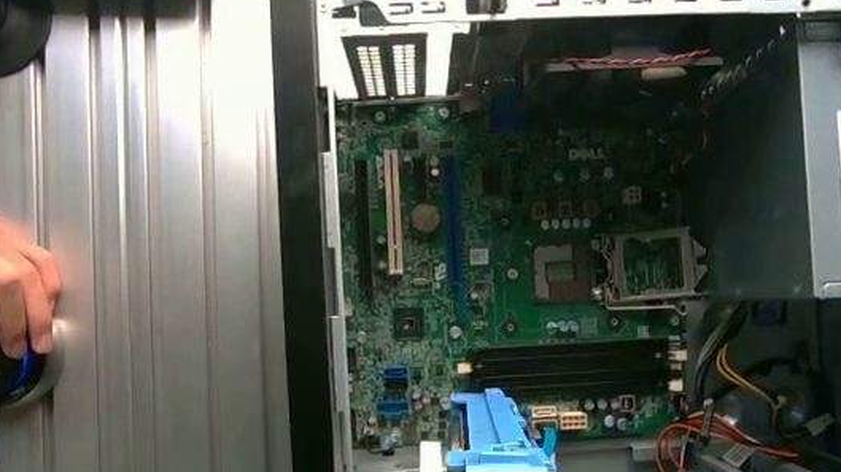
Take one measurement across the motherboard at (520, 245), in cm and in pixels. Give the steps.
Physical size ≈ 20.2 cm
Endpoints: (515, 131), (528, 417)
Apparent size = √((528 − 515)² + (417 − 131)²) = 286 px
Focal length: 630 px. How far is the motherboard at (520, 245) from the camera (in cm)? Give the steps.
Depth = focal length × physical size ÷ apparent size = 630 × 20.2 ÷ 286 = 44.5 cm
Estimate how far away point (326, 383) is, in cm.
28.5
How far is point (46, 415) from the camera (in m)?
0.452
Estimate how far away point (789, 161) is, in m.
0.325
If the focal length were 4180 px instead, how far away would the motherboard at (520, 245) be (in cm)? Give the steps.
Depth = focal length × physical size ÷ apparent size = 4180 × 20.2 ÷ 286 = 295.2 cm
